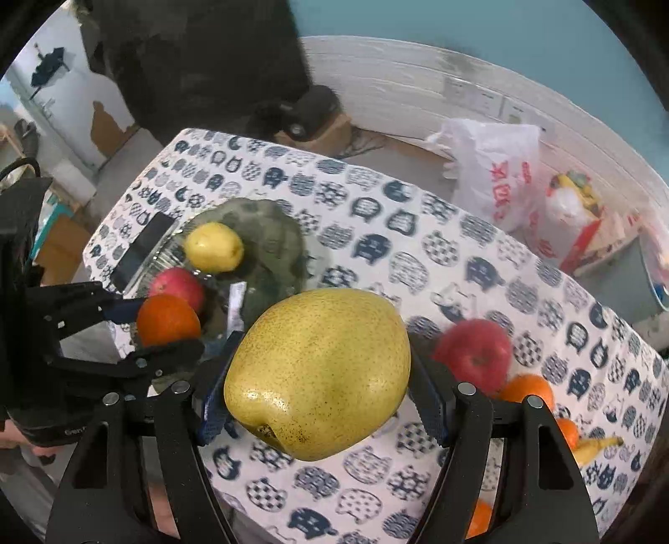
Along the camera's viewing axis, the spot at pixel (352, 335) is 86 mm out.
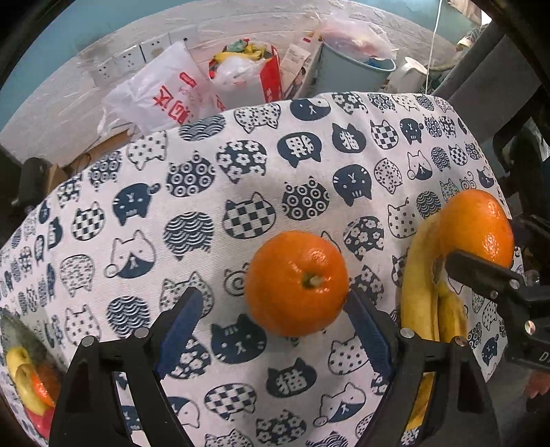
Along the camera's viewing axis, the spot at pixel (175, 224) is 150 mm out.
